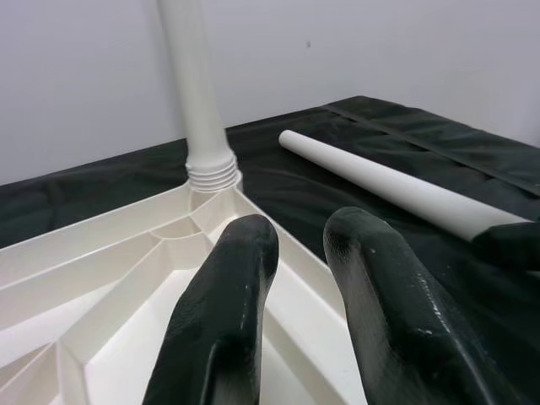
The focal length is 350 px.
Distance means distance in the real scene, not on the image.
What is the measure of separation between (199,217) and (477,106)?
824 mm

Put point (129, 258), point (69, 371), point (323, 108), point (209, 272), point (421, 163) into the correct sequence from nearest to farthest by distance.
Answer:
point (209, 272)
point (69, 371)
point (129, 258)
point (421, 163)
point (323, 108)

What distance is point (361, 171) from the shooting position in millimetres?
383

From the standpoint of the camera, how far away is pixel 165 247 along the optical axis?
0.286 m

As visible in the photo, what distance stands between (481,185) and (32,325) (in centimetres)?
45.3

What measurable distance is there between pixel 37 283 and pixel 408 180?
1.083 ft

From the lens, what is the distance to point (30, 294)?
0.843ft

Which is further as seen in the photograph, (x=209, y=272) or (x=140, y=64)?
(x=140, y=64)

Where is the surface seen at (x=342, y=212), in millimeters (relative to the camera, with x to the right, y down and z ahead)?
(19, 3, 94)

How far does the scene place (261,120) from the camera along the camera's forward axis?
624 millimetres

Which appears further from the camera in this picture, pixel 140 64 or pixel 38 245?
pixel 140 64

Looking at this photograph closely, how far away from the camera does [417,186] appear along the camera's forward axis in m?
0.327

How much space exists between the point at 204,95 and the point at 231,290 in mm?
279

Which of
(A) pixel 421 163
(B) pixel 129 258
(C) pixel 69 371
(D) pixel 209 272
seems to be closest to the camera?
(D) pixel 209 272

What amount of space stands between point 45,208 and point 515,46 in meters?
1.028

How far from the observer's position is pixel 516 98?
2.884ft

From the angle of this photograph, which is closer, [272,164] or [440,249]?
[440,249]

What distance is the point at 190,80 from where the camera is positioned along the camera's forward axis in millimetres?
305

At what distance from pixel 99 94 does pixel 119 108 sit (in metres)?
0.030

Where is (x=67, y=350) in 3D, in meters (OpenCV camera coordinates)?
(-0.124, 0.090, 0.208)

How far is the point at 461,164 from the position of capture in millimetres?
441

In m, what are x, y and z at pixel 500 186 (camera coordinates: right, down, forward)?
(0.257, -0.017, 0.385)

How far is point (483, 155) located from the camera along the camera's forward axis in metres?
0.454
